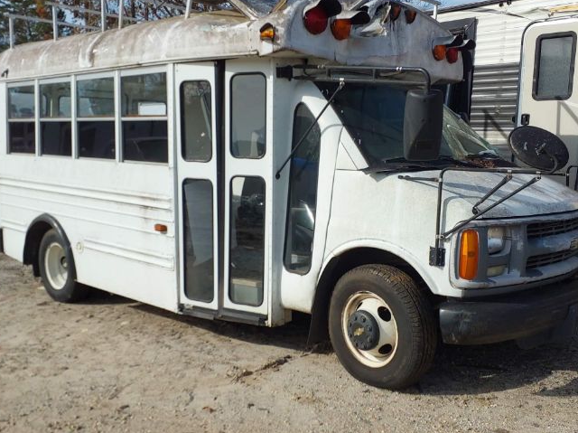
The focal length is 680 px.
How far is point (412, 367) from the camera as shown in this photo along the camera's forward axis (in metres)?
4.37

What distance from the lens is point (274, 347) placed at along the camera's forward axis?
557 cm

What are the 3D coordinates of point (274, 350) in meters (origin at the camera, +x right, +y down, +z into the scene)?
(-0.12, 1.08, 5.50)

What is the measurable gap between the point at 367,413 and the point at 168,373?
1584 mm

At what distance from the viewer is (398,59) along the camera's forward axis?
5447 mm

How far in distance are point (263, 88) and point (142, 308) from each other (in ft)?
9.70

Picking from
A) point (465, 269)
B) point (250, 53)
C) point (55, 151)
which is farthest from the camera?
point (55, 151)

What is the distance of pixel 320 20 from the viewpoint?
188 inches

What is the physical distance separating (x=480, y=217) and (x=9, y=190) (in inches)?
220

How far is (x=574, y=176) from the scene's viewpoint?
23.1 ft

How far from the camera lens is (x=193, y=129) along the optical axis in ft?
17.8

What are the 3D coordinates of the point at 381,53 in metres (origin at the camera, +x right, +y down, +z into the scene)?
(0.72, -1.27, 5.26)

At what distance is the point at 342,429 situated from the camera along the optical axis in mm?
4073

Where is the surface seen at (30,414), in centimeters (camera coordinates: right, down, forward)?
(-166, 127, 437)

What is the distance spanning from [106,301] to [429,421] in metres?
4.14

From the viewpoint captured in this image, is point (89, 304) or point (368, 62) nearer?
point (368, 62)

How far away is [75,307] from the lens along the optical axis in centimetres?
695

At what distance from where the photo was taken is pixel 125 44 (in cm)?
587

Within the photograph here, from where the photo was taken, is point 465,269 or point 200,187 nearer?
point 465,269

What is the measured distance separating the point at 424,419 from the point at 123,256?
3.18m

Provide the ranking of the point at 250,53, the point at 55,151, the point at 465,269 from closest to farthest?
the point at 465,269 → the point at 250,53 → the point at 55,151

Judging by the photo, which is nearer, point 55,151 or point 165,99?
point 165,99

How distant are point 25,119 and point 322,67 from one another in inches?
154
